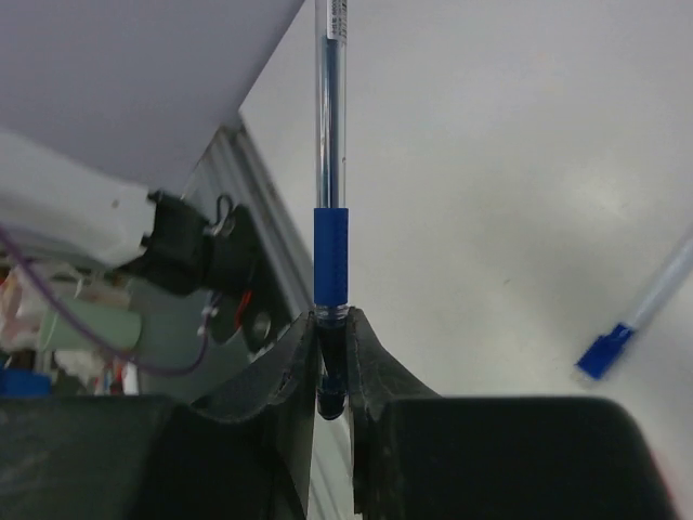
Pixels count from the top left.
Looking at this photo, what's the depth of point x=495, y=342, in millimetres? 277 mm
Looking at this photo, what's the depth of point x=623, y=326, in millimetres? 224 mm
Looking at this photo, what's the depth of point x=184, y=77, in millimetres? 606 mm
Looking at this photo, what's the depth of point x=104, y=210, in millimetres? 355 mm
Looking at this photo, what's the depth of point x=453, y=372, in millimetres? 294 mm
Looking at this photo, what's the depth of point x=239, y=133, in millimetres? 646 mm
